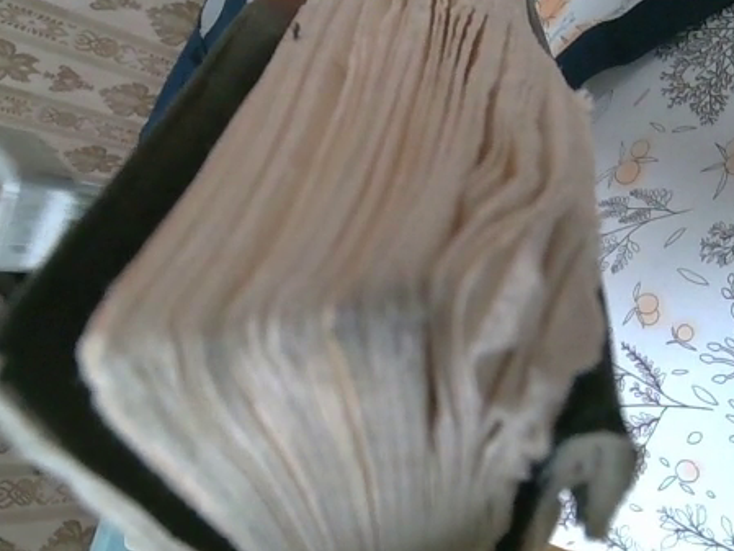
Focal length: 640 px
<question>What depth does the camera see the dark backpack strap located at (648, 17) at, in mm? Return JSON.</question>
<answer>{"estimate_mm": 279}</answer>
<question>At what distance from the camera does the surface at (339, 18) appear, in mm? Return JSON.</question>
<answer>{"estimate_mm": 75}</answer>
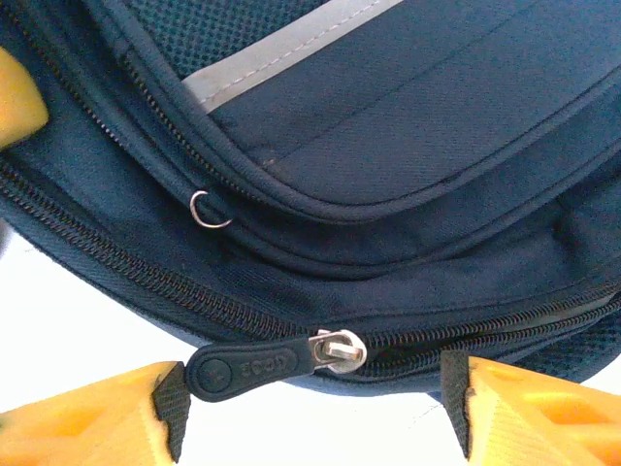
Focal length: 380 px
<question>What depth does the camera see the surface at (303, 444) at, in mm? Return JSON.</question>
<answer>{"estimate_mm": 173}</answer>
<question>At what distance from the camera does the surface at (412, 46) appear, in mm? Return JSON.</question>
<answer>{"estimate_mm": 117}</answer>
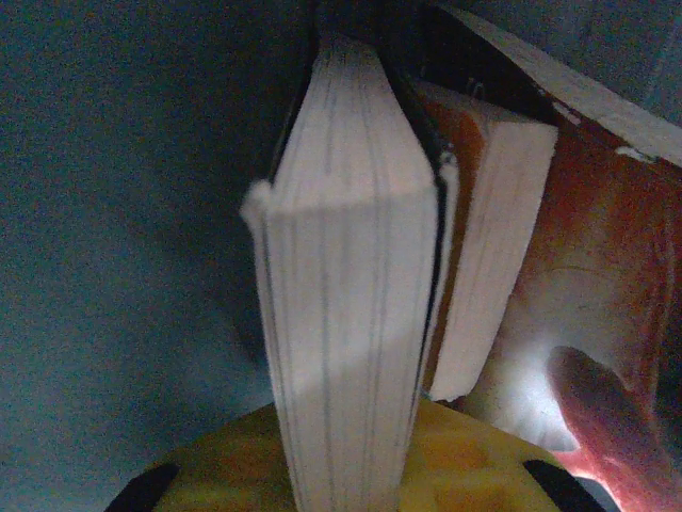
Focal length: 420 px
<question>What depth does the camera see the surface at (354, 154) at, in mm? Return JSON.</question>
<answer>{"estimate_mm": 50}</answer>
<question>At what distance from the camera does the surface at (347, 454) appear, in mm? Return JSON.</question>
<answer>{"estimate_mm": 55}</answer>
